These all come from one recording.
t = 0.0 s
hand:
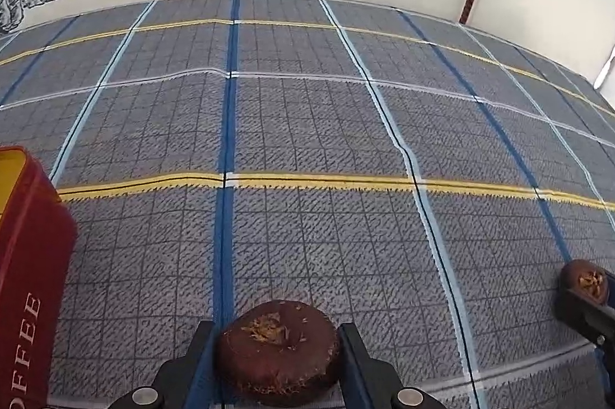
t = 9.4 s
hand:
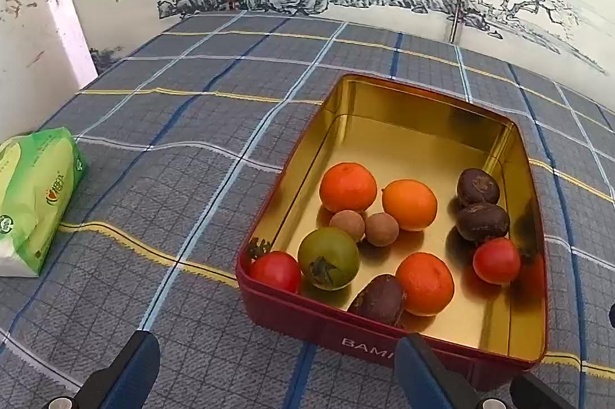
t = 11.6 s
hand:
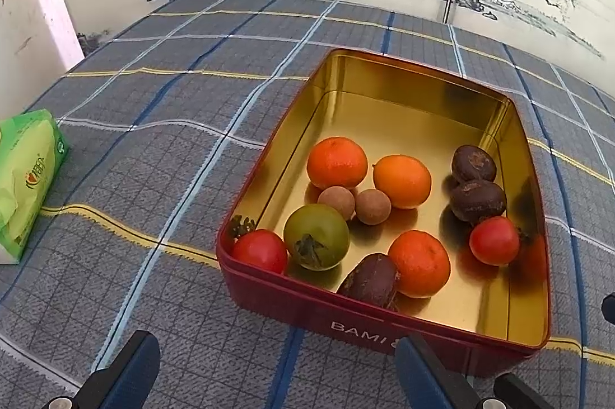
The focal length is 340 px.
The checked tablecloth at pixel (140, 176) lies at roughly 9.4 inches from the camera.
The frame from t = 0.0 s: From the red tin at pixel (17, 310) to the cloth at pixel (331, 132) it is 7.3 inches.
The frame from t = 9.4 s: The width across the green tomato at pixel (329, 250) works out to 1.4 inches.
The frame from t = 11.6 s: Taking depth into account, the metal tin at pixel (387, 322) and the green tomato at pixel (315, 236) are 2.4 inches apart.
